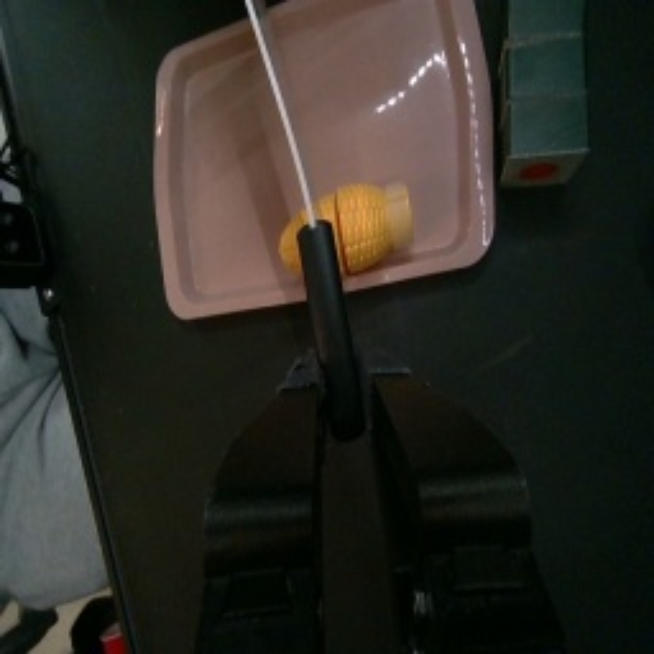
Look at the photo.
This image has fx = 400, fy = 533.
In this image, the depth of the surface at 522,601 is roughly 0.067 metres.
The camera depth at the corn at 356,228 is 0.217 metres.
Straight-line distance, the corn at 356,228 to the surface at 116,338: 0.194 metres.
